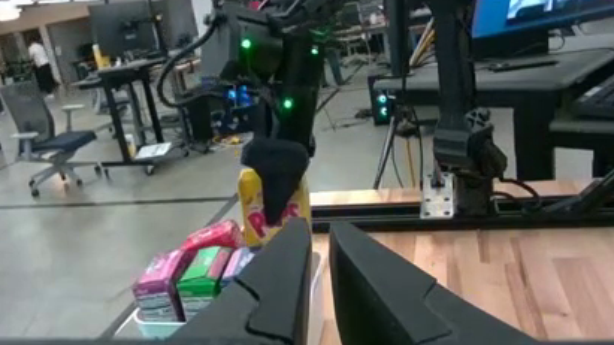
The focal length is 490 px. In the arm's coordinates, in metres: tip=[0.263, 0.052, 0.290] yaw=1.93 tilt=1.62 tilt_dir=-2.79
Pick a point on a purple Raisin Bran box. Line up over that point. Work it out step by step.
Purple Raisin Bran box: pixel (156, 291)
Going straight down, the gripper lands: below the image
Offset right in the image ≈ -0.171 m
Offset up in the image ≈ 0.322 m
Image right, in the arm's axes = (cos(yaw), sin(yaw)) = (cos(1.93), sin(1.93)) = (-0.352, 0.936)
Image up, in the arm's axes = (-sin(yaw), cos(yaw)) = (-0.936, -0.352)
Move = offset right · image right + offset up · image up = -0.171 · (-0.352, 0.936) + 0.322 · (-0.936, -0.352) = (-0.241, -0.273) m
Goal = tip + move = (0.263, 0.052) + (-0.241, -0.273) = (0.022, -0.221) m
Length of the move = √((-0.241)² + (-0.273)²) = 0.364 m
Already lined up (within 0.02 m)? 0.364 ≥ 0.02, so no
